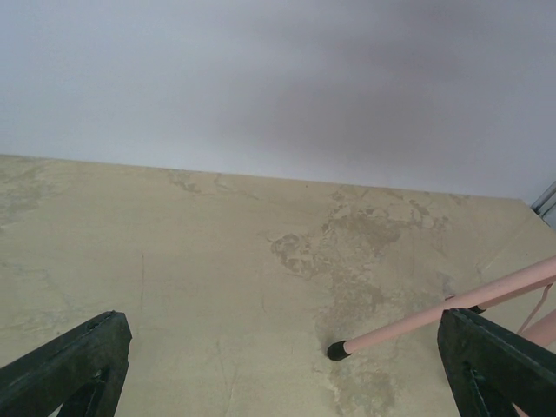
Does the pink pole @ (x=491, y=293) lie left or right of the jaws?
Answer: right
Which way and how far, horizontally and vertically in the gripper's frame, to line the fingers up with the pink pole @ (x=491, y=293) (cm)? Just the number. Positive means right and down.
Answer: 17, 11
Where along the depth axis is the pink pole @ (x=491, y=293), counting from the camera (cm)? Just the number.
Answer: 27
